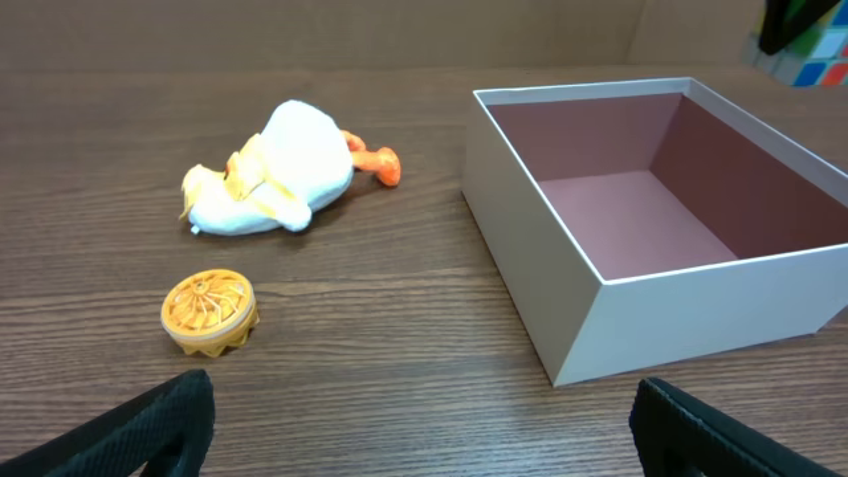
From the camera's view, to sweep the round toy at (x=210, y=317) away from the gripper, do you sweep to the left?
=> yes
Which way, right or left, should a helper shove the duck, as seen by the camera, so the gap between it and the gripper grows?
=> left
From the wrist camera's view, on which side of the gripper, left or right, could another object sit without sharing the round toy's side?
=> right
